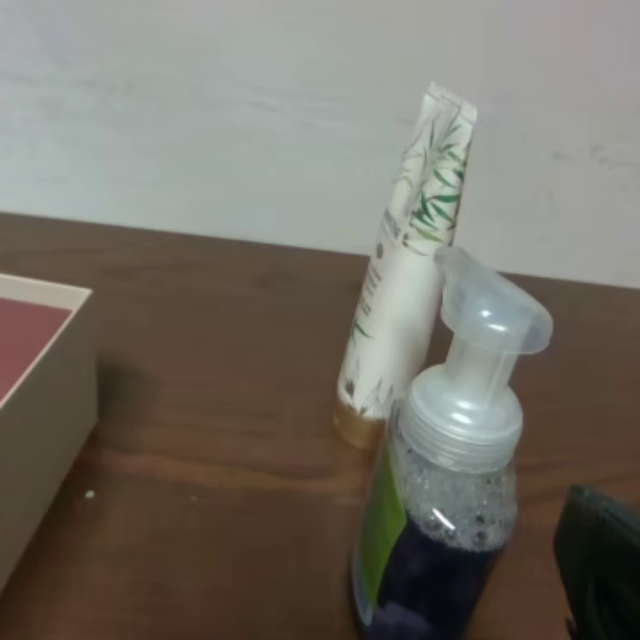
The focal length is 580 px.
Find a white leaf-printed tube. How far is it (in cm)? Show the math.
Pixel: (392, 328)
Edges: (358, 444), (456, 99)
Span in pixels = √((456 - 358)² + (444 - 99)²) = 359 px
Physical span ≈ 20.2 cm
Distance = focal length × physical span / span in pixels = 580 × 20.2 / 359 = 32.6 cm
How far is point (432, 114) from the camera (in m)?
0.282
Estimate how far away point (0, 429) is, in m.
0.225
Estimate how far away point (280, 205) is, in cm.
58.7
